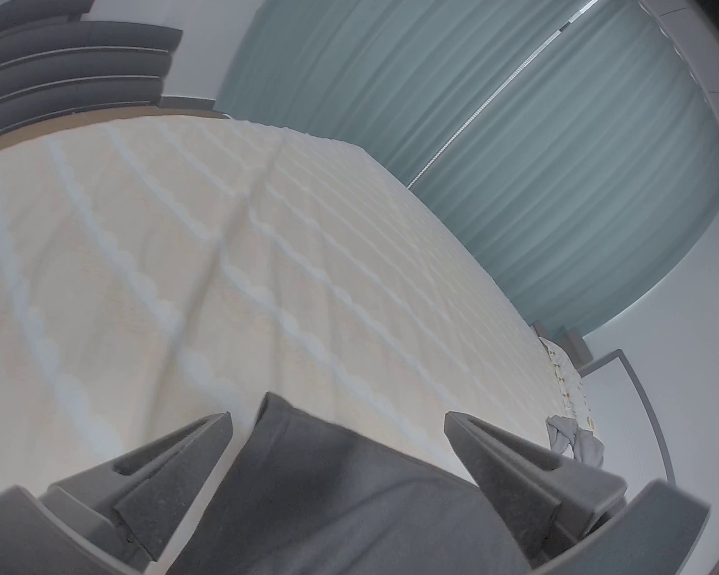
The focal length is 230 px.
Which one is deeper in the image, pixel (360, 516) or pixel (312, 139)? Answer in a sentence.
=> Pixel (312, 139) is further.
Estimate the distance between the camera and pixel (280, 325). Round it. Answer in a sentence.
=> I'd say 0.18 metres.
camera to pixel (390, 295) distance pls
Round it. Tell me briefly.
=> 0.31 metres or so.
